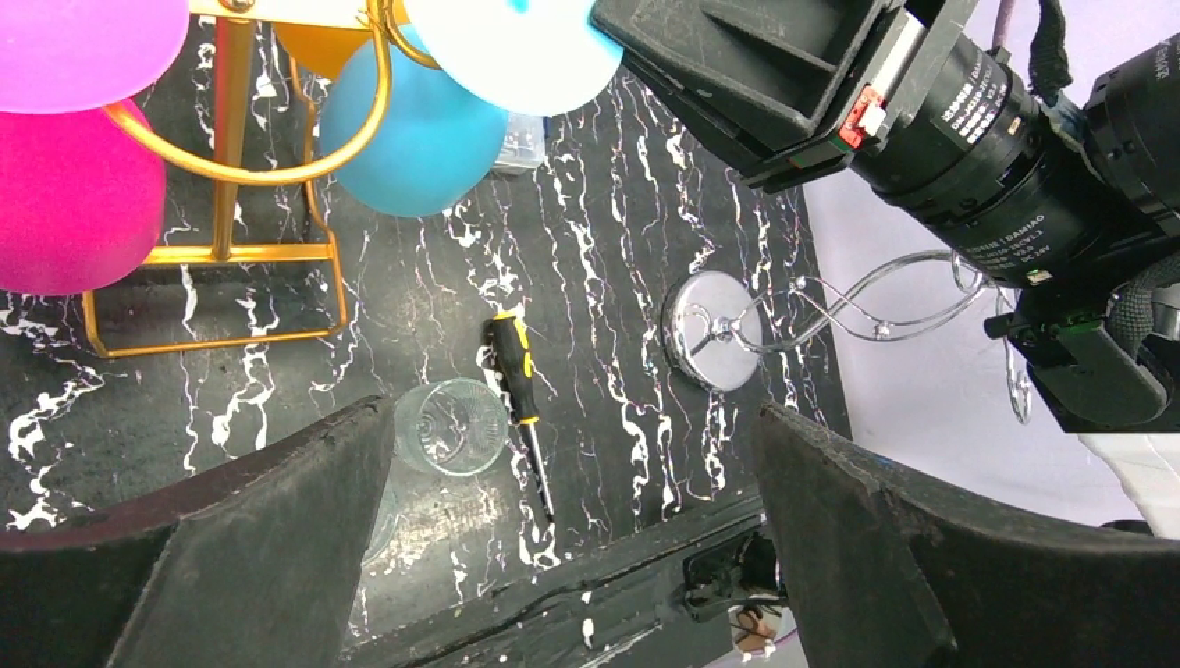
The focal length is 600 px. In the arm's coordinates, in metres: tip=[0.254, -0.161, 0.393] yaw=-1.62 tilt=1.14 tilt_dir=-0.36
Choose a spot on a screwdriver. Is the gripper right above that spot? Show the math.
Screwdriver: pixel (509, 340)
Where the gripper would land: (299, 432)
Offset right in the image ≈ 0.165 m
Offset up in the image ≈ 0.084 m
Image right, in the arm's axes = (cos(yaw), sin(yaw)) = (cos(-1.62), sin(-1.62)) = (-0.049, -0.999)
Image up, in the arm's axes = (-sin(yaw), cos(yaw)) = (0.999, -0.049)
Move = offset right * image right + offset up * image up = 0.165 * (-0.049, -0.999) + 0.084 * (0.999, -0.049) = (0.076, -0.169) m
Target = tip + move = (0.254, -0.161) + (0.076, -0.169) = (0.330, -0.330) m
Distance to move = sqrt(0.076^2 + (-0.169)^2) = 0.185 m
Lined up (within 0.02 m)? 0.185 >= 0.02, so no
